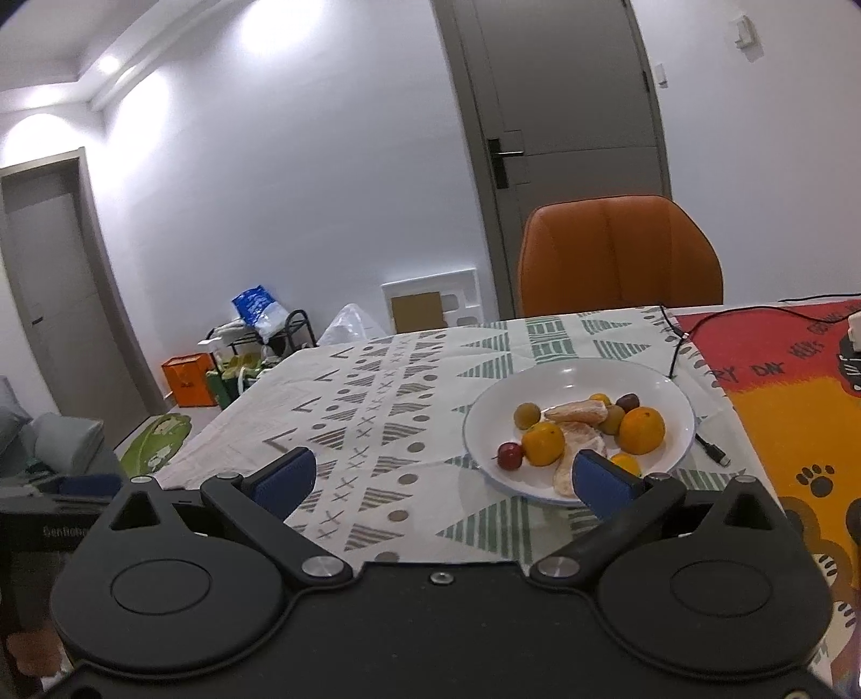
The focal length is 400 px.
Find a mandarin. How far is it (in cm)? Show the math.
Pixel: (544, 442)
Edges: (523, 450), (564, 437)
Apparent span = √((564 - 523)² + (450 - 437)²) = 43 px
Physical span ≈ 3.6 cm
Depth = focal length × physical span / apparent span = 400 × 3.6 / 43 = 33.5 cm
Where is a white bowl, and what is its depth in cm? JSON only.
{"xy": [571, 377], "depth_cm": 40.6}
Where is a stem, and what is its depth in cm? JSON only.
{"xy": [499, 457], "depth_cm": 32.5}
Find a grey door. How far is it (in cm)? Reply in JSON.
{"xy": [571, 135], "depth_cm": 148.1}
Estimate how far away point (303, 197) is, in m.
1.801
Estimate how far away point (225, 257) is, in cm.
200.6
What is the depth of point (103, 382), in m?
1.973
